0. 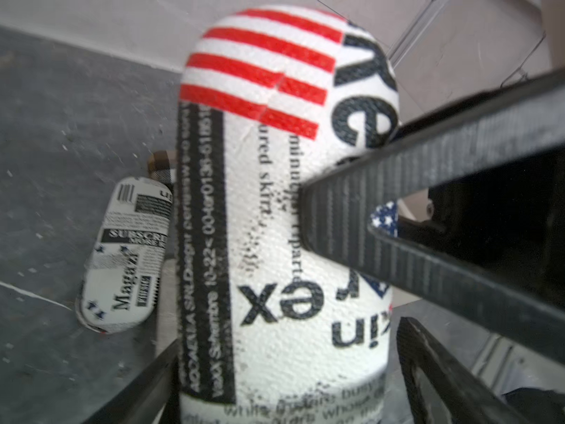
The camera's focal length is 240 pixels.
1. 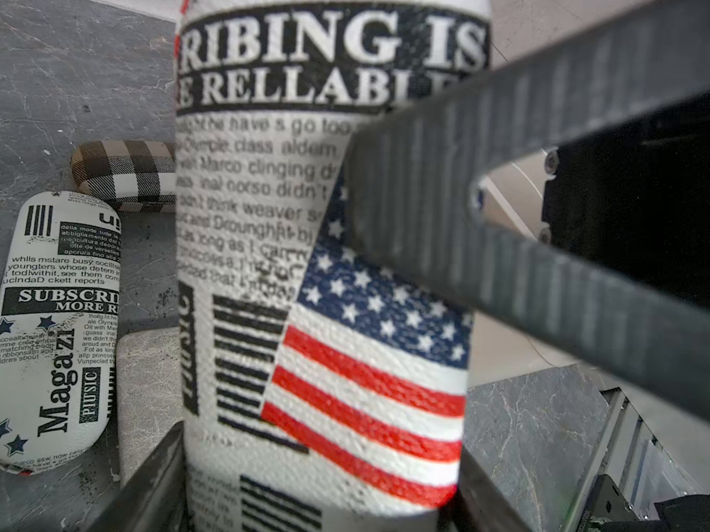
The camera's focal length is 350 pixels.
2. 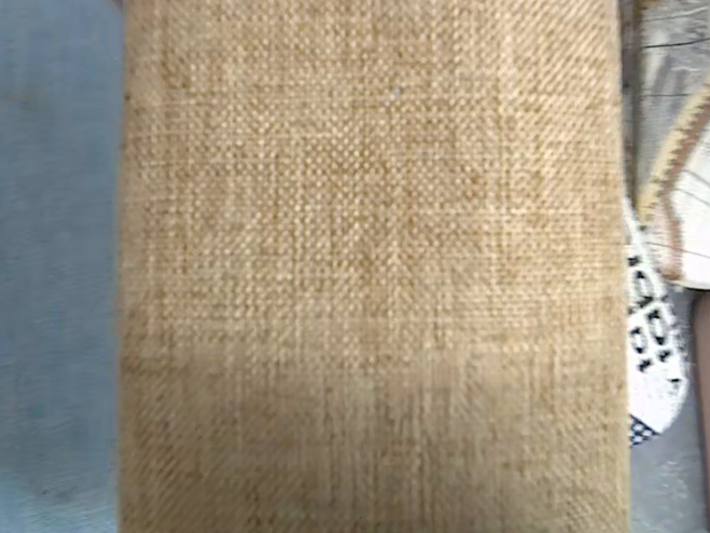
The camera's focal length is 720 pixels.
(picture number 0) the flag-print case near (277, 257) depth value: 5.8 cm
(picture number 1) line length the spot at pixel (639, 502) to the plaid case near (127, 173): 70.1 cm
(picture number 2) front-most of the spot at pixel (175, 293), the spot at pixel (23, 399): the spot at pixel (175, 293)
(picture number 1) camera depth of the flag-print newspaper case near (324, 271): 5.7 cm
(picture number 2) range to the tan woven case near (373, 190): 8.0 cm
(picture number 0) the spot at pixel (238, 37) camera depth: 6.0 cm
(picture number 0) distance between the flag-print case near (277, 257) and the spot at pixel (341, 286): 1.9 cm
